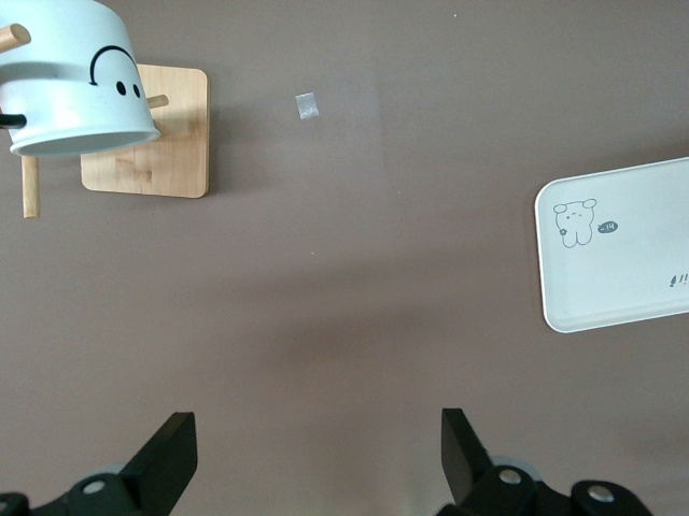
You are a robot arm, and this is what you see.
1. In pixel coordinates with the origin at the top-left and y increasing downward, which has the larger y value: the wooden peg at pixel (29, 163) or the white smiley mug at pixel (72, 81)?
The wooden peg.
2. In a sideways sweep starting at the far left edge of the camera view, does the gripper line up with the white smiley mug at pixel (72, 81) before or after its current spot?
Before.
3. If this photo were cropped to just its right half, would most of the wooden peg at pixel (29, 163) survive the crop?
No.
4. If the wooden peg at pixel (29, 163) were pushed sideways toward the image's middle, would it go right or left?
Right.
